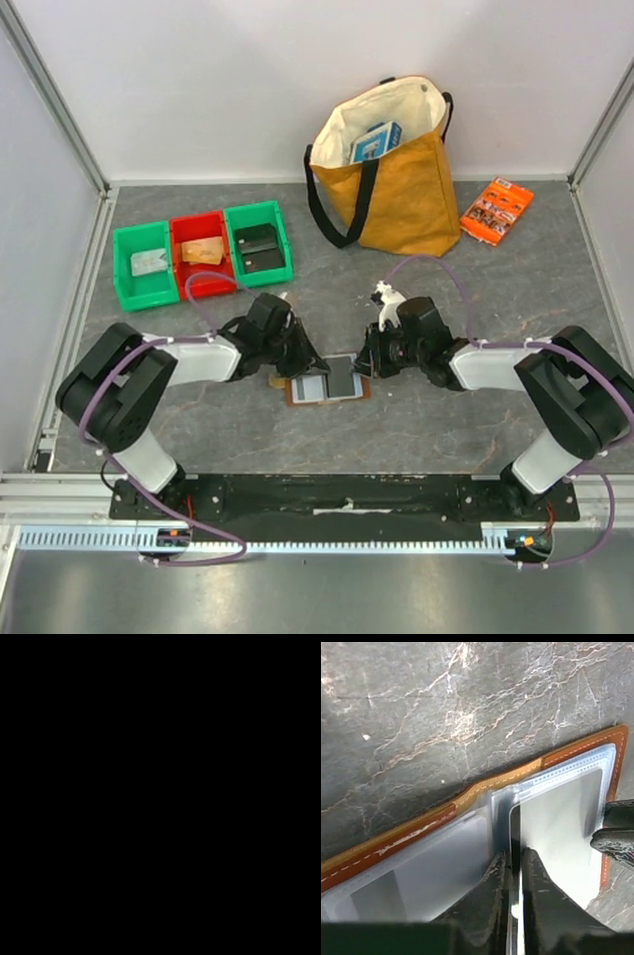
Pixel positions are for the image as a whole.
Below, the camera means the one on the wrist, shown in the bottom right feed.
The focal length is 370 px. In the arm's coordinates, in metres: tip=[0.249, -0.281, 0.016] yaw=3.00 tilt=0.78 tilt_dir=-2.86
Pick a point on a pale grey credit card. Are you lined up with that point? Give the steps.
Pale grey credit card: pixel (558, 825)
Spot straight below the gripper: (502, 850)
Error right in the picture ≈ 0.026 m
Error up in the picture ≈ 0.005 m
Picture right, in the arm's axes = (cos(yaw), sin(yaw)) = (cos(3.00), sin(3.00)) = (-0.990, 0.141)
Picture up, in the arm's axes = (-sin(yaw), cos(yaw)) = (-0.141, -0.990)
Move = error right × picture right + error up × picture up = 0.026 × (-0.990, 0.141) + 0.005 × (-0.141, -0.990) = (-0.026, -0.001) m
Goal = tip + move = (0.249, -0.281) + (-0.026, -0.001) = (0.223, -0.282) m
Distance to move = √((-0.026)² + (-0.001)²) = 0.026 m
Lined up (within 0.02 m)? 0.026 ≥ 0.02, so no
